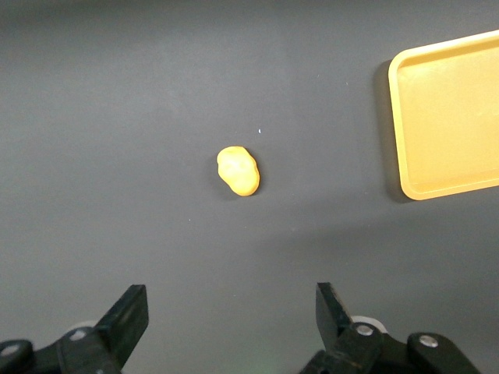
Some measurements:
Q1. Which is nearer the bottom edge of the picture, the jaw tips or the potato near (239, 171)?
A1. The jaw tips

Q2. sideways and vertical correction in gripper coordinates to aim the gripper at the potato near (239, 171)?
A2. Left by 0.4 in, up by 2.5 in

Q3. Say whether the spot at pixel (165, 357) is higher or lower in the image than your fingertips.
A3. Lower

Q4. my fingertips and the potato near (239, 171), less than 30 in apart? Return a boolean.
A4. True

